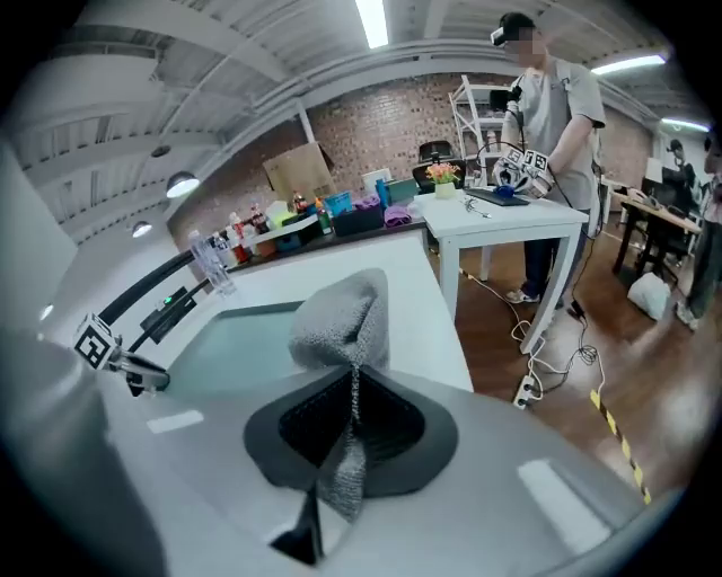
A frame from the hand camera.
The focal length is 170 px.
[request] Which is farther from the spot the photo was taken from, point (x=498, y=232) or point (x=269, y=311)?
[reply] Point (x=498, y=232), by depth.
[request] Depth reading at point (x=484, y=290)?
[reply] Estimated at 44.9 inches.
[request] What's the camera-distance offset of point (x=313, y=207) beyond point (x=452, y=224)?
[reply] Estimated 12.5 inches.
[request] At what distance from the camera does point (x=413, y=361) appear?
[reply] It's 6.1 inches away.
[request] Compute the norm of the vector from point (x=498, y=232) to point (x=484, y=290).
[reply] I'd say 37.2 inches.
[request] Estimate the camera's range to point (x=463, y=232).
[reply] Around 17.0 inches.
